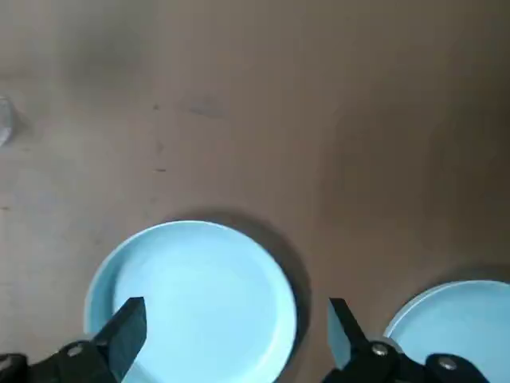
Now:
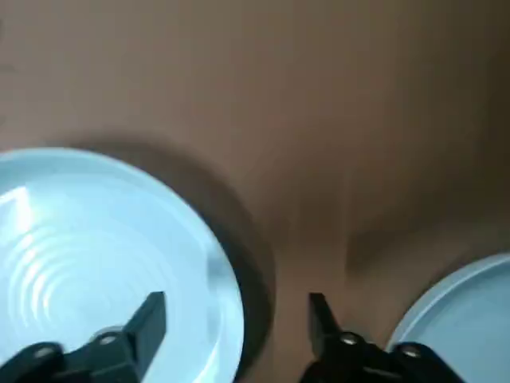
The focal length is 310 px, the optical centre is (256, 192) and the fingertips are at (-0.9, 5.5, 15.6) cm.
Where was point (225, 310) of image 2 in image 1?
[281, 313]
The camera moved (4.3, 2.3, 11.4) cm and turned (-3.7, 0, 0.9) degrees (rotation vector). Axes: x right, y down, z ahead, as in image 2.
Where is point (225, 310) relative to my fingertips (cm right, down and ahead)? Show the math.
In image 1: (281, 313)
Lens distortion: small
With the camera's turn undone = (281, 313) rotated by (3.7, 0, -0.9) degrees = (282, 290)
Disparity in x = 282 − 225 = 57 px
Pixels from centre = 282 − 256 = 26 px
Depth = (focal length × move right − pixels from centre × move ahead) / disparity = (310 × 4.3 − 26 × 11.4) / 57 = (1333 − 296.4) / 57 = 1036.6 / 57 = 18.2 cm
Right of the camera = (x − centre x) × depth / focal length = (225 − 256) × 18.2 / 310 = -1.8 cm
Down from the camera = (y − centre y) × depth / focal length = (310 − 192) × 18.2 / 310 = 6.9 cm
From the fingertips = (right, down, depth) − fingertips = (-1.8, 6.9, 18.2) − (-0.9, 5.5, 15.6) = (-0.9, 1.4, 2.6) cm
If I closed now, would that point be between the fingertips? no
